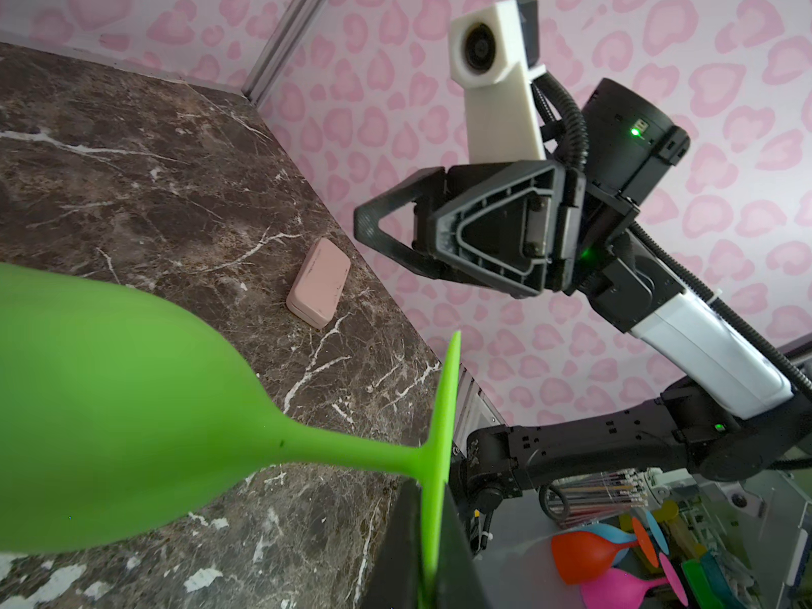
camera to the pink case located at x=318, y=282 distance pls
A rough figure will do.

about 52 cm

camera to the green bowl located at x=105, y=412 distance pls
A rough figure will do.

about 9 cm

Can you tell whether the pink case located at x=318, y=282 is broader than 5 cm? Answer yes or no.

yes

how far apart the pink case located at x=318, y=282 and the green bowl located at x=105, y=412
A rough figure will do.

about 45 cm

